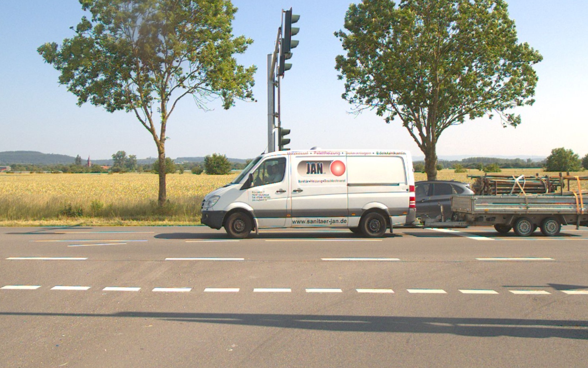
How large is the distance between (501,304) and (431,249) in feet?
20.5

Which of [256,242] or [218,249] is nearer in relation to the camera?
[218,249]

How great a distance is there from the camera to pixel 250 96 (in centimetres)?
3445

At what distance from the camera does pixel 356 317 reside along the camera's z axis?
23.1 ft

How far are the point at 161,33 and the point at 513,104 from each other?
61.0 ft

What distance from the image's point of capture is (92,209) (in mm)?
32097

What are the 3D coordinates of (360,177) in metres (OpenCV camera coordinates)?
(1.78, -0.17, 17.44)

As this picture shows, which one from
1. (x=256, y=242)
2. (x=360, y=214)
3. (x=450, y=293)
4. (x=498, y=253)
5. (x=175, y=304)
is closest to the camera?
(x=175, y=304)

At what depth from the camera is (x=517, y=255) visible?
1315cm

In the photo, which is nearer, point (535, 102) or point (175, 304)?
point (175, 304)

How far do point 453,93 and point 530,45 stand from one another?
15.1 feet

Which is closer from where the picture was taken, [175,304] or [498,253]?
[175,304]

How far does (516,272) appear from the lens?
10.7m

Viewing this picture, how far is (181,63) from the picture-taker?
32527 mm

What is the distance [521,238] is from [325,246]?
220 inches

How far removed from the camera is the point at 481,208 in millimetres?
17814

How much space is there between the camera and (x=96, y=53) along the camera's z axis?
3257cm

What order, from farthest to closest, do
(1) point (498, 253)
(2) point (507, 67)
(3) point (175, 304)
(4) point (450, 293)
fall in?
1. (2) point (507, 67)
2. (1) point (498, 253)
3. (4) point (450, 293)
4. (3) point (175, 304)

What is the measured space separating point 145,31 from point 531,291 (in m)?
24.1

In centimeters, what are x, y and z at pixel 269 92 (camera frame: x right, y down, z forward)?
(-93, -334, 2455)

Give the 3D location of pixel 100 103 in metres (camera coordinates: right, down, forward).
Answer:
(-10.43, -4.13, 34.33)

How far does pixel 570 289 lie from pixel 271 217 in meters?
9.20

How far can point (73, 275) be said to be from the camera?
392 inches
